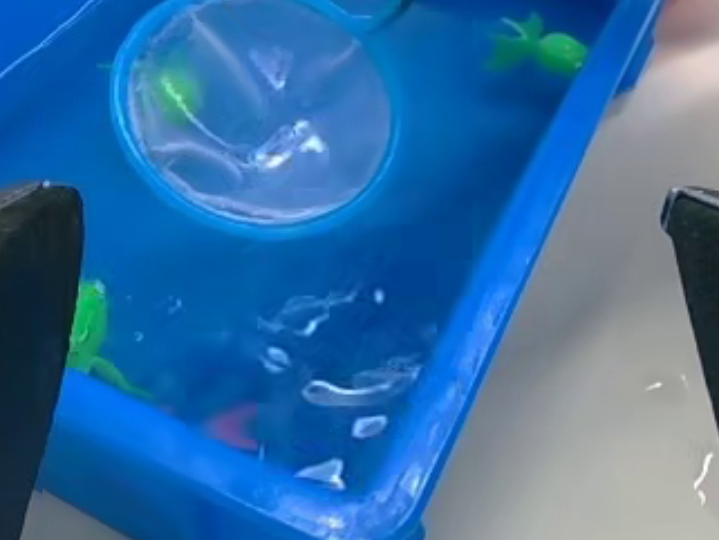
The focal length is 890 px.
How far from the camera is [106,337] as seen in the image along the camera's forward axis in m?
0.229

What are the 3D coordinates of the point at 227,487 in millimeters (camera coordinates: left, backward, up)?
(22, -143, -35)

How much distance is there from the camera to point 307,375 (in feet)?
0.754

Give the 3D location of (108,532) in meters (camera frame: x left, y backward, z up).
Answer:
(0.060, -0.208, -0.062)

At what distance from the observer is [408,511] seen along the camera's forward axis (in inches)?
5.62

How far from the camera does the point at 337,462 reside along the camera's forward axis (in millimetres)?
217

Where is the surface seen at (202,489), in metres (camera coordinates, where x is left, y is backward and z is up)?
(0.026, -0.145, -0.036)

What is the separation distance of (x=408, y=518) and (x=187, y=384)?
0.098m

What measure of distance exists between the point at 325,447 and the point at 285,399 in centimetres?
1.6

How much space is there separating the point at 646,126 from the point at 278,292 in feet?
0.568

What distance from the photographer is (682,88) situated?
35.7cm

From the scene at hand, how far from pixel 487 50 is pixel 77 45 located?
5.89 inches

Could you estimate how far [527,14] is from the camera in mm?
351

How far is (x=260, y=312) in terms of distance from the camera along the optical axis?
23.7cm

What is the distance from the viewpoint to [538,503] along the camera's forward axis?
0.227 metres

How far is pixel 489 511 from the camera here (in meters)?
0.224

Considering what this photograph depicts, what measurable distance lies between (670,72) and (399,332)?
19.4 cm
